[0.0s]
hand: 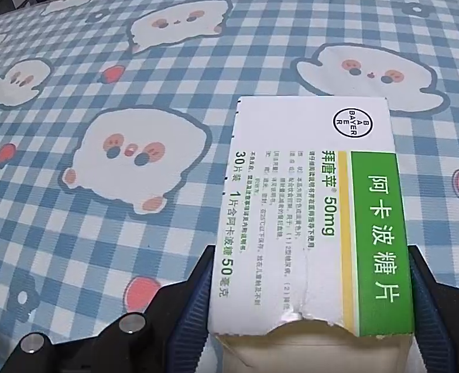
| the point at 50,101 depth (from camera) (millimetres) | 288 |
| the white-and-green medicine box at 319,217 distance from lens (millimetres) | 110 |
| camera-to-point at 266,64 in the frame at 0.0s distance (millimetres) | 257 |
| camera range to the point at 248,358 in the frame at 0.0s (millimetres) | 99 |
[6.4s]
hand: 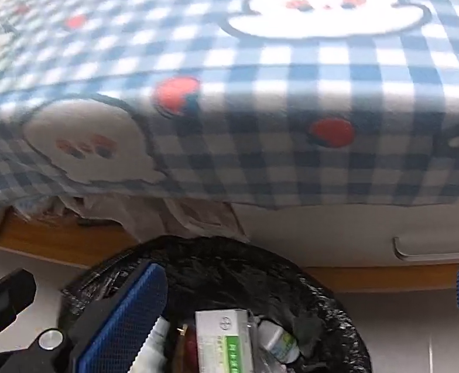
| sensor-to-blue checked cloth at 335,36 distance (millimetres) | 178 |
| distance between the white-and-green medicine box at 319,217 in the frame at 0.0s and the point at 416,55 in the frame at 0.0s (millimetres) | 202 |
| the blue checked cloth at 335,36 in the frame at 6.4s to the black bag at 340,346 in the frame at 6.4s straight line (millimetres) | 241 |
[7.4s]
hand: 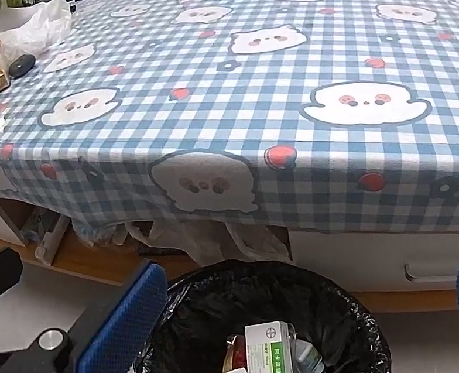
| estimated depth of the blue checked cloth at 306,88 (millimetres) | 358 |
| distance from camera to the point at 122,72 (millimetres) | 461 |
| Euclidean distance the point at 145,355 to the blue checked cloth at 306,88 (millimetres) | 355 |
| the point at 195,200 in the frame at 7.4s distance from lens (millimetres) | 354 |
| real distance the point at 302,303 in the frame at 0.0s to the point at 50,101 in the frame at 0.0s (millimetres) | 284 |
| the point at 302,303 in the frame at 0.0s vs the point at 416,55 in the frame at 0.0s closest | point at 302,303 in the frame at 0.0s |
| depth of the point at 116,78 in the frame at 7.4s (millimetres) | 450 |
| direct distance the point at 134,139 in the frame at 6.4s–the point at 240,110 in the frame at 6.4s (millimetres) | 67 |
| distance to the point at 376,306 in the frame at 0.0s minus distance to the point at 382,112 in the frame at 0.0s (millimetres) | -35 |
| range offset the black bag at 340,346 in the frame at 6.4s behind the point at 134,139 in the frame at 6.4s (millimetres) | 75 |
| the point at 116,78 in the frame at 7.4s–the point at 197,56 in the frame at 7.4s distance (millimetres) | 113 |
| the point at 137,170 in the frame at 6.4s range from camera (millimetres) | 227 |
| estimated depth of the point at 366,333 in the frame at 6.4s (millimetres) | 503 |
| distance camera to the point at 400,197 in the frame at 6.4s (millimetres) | 202 |
